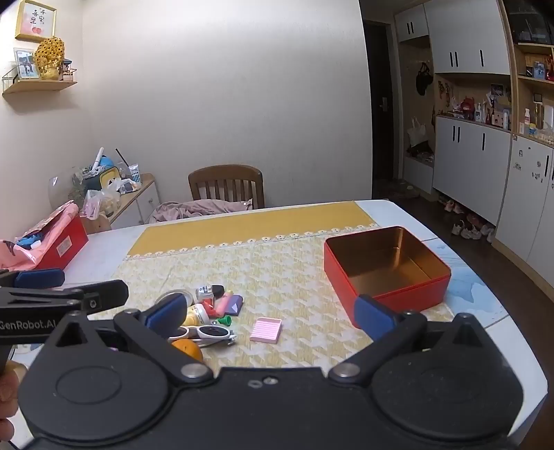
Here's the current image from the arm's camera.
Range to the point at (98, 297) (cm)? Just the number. 13.8
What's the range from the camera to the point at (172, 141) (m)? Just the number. 1.267
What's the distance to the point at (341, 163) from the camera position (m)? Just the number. 1.428
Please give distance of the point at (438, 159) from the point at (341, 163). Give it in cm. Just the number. 155.5
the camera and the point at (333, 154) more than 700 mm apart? yes
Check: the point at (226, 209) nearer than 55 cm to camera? no
